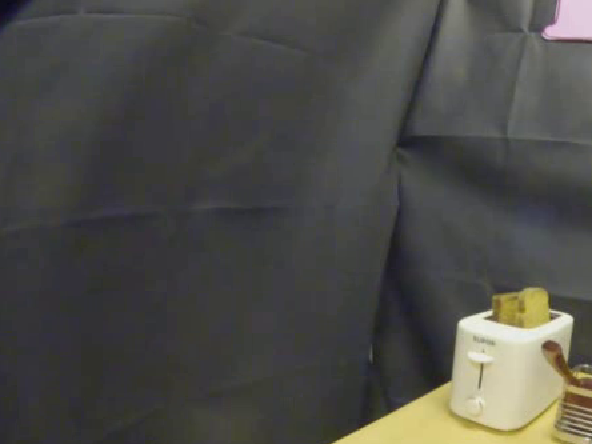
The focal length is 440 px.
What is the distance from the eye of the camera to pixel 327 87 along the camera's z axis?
0.926 meters

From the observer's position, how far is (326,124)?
3.059 ft

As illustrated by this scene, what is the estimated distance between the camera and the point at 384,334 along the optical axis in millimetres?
1077

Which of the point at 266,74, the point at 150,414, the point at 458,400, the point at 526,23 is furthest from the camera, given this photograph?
the point at 526,23

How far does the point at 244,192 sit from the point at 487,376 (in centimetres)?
58.0

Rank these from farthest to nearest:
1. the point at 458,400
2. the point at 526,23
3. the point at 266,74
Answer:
1. the point at 526,23
2. the point at 266,74
3. the point at 458,400

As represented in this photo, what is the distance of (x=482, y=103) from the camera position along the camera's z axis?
994 millimetres

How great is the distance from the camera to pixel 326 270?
0.951m

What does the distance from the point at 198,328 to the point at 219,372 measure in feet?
0.360

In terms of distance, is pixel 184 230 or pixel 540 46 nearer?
pixel 184 230

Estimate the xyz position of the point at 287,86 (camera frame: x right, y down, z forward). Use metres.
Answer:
(-0.049, -0.319, 0.869)

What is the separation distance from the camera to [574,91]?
2.794 feet

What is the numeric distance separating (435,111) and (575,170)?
0.400 metres

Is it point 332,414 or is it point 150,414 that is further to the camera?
point 332,414

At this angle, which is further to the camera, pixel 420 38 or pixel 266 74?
pixel 420 38

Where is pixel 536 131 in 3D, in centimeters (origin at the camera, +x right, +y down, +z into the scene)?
(53.4, -27.4, 89.2)

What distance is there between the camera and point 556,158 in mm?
850

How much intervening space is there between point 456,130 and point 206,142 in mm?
612

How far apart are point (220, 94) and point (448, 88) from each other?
23.51 inches

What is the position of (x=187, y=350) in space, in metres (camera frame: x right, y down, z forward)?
(-0.221, 0.244, 0.768)

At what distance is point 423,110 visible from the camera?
107.2 centimetres

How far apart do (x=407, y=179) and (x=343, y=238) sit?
0.851 feet

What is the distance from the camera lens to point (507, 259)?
90.2cm
